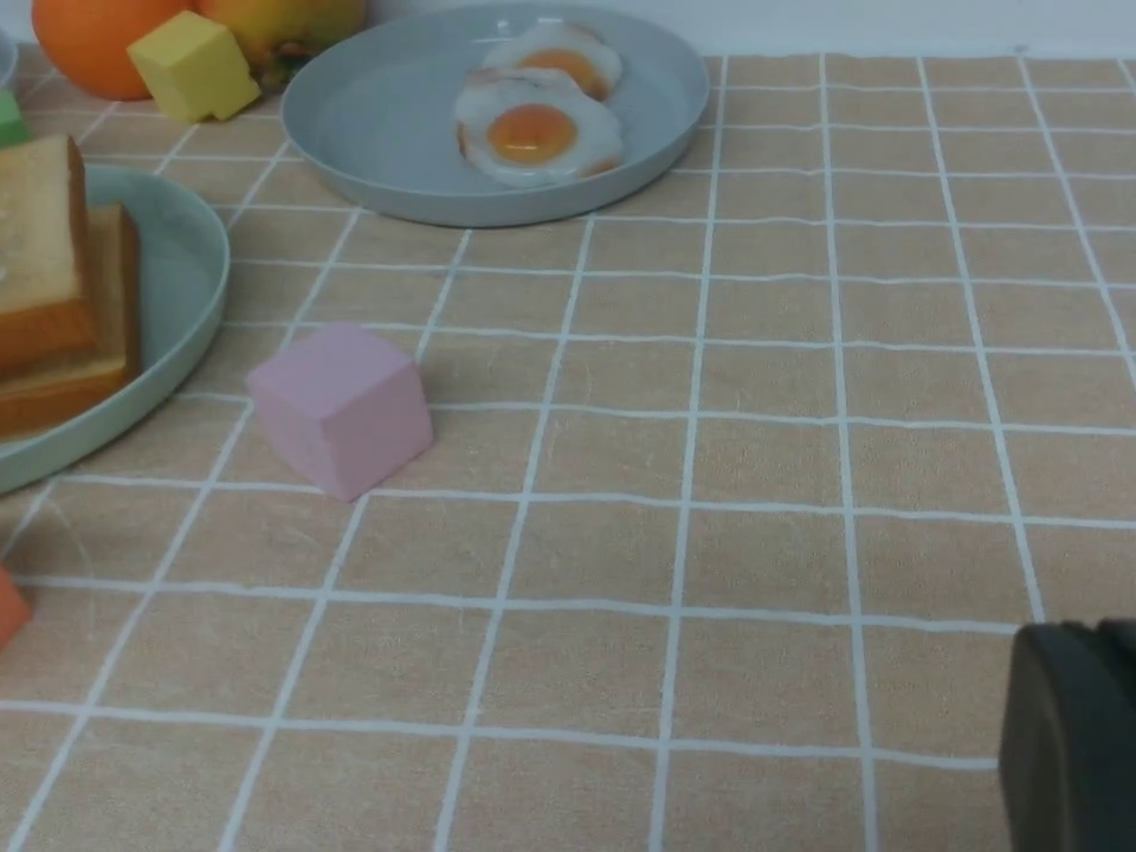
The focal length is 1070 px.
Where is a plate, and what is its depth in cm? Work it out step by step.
Location: (366, 108)
Edges: (282, 115), (701, 115)
Span in the image = 701 - 282 = 419 px
True span: about 18.1 cm
Distance from the camera = focal length * true span / span in the image = 1070 * 18.1 / 419 = 46.2 cm
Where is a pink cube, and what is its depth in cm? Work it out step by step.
Location: (339, 394)
Edges: (302, 339), (388, 475)
Span in the image = sqrt((388 - 302)^2 + (475 - 339)^2) = 161 px
True span: about 4.8 cm
Distance from the camera = focal length * true span / span in the image = 1070 * 4.8 / 161 = 31.9 cm
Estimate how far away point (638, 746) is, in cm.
25.8
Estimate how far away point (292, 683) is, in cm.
27.4
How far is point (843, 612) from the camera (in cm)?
28.6
